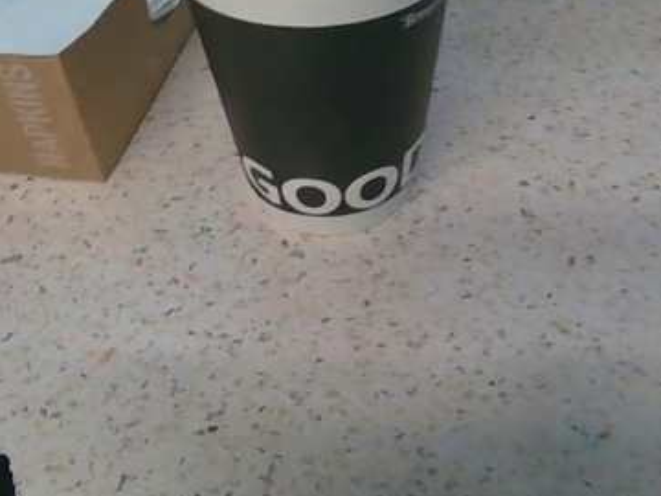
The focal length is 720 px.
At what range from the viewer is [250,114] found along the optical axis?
22.0 centimetres

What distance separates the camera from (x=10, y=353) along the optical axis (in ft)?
0.760

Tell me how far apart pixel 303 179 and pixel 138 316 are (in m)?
0.071

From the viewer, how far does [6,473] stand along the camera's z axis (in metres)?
0.095

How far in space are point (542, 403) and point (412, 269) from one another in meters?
0.063

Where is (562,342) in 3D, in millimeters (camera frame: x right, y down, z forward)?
(73, 30, 224)

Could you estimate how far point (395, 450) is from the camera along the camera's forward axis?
0.204 m

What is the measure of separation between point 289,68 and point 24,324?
0.123 m

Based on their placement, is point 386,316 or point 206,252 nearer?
point 386,316

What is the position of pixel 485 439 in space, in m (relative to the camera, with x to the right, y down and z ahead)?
(0.044, 0.054, 0.204)

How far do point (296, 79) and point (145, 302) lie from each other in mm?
94

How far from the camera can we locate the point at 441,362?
0.221 meters

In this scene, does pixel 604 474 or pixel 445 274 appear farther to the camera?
pixel 445 274

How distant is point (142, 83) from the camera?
0.975 feet

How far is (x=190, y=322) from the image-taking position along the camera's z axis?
0.236 metres

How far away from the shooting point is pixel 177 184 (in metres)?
0.278

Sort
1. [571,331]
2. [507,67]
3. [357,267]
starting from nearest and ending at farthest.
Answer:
[571,331] < [357,267] < [507,67]

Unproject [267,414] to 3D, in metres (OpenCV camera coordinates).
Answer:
(-0.018, 0.048, 0.213)

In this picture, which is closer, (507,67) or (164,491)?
(164,491)

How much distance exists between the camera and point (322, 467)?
0.661ft

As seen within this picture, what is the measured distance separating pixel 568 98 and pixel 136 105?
0.182 metres

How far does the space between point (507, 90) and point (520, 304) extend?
0.375ft

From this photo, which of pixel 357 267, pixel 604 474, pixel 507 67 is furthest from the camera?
pixel 507 67
